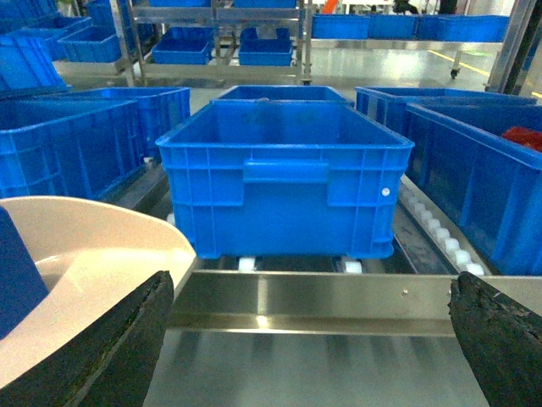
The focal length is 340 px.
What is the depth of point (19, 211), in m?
0.276
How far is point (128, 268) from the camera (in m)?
0.289
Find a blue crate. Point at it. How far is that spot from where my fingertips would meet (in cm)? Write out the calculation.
Where the fingertips would meet: pixel (309, 284), depth ≈ 10.1 cm
Blue crate: pixel (277, 178), depth ≈ 40.0 cm
Forward = object depth − fingertip depth = 40.0 − 10.1 = 29.9 cm
Right of the fingertips ≈ -1.1 cm
Down from the fingertips ≈ -5.8 cm
Distance = √(forward² + right² + down²) = √(29.9² + (-1.1)² + (-5.8)²) = 30.5 cm
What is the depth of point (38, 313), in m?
0.252
